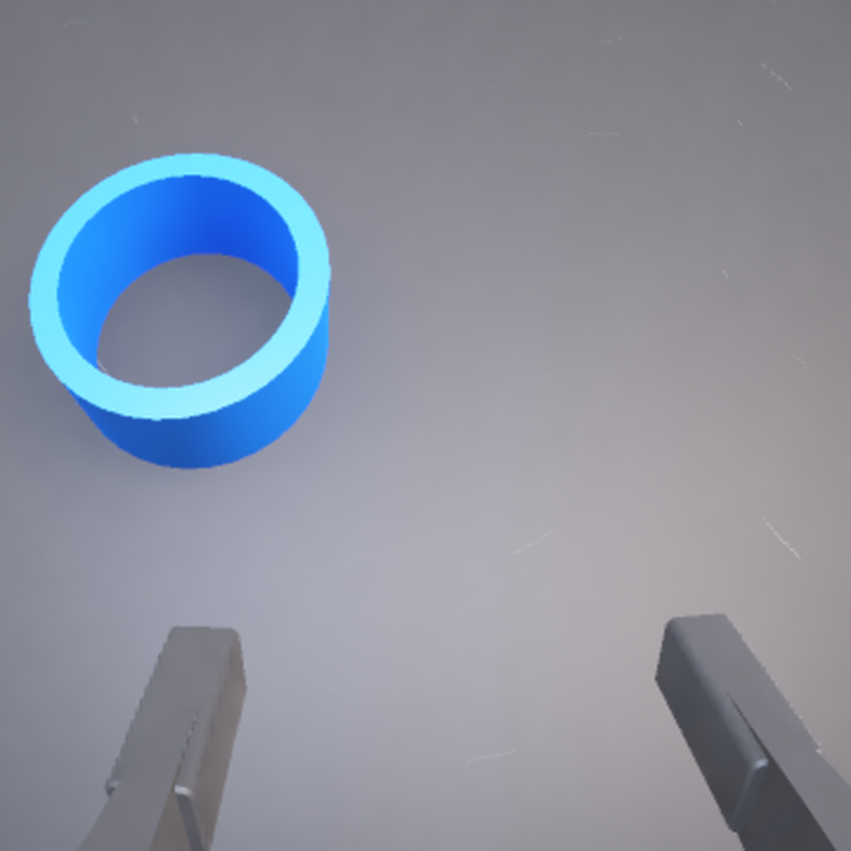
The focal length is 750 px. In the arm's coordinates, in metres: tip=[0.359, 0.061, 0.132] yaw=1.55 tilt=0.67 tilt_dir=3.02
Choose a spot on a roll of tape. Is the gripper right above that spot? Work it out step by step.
Roll of tape: pixel (159, 232)
Going straight down, the gripper lands at: (387, 677)
Offset right in the picture ≈ -0.082 m
Offset up in the picture ≈ 0.149 m
Picture right, in the arm's axes = (cos(yaw), sin(yaw)) = (cos(1.55), sin(1.55)) = (0.021, 1.000)
Picture up, in the arm's axes = (-sin(yaw), cos(yaw)) = (-1.000, 0.021)
Move = offset right × picture right + offset up × picture up = -0.082 × (0.021, 1.000) + 0.149 × (-1.000, 0.021) = (-0.151, -0.079) m
Target = tip + move = (0.359, 0.061) + (-0.151, -0.079) = (0.208, -0.018) m
Length of the move = √((-0.151)² + (-0.079)²) = 0.170 m
Lined up (within 0.02 m)? 0.170 ≥ 0.02, so no
